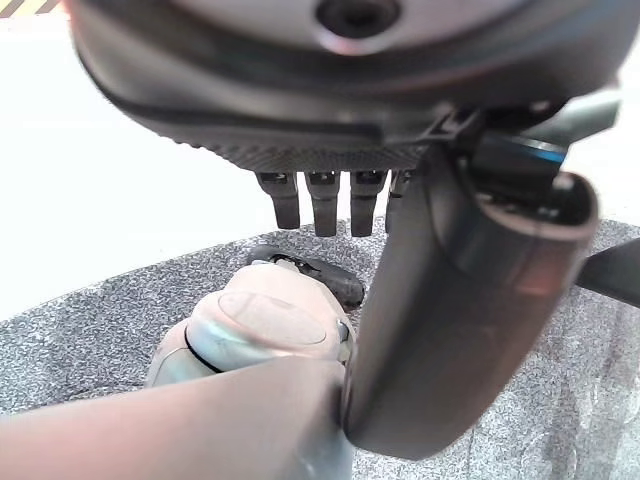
From the viewpoint of this photo, point (312, 246) is 48.3 cm away.
As far as I can tell, point (171, 176) is 46.0 cm from the camera.
Point (143, 244) is farther from the camera than point (213, 142) by 37.6 cm.
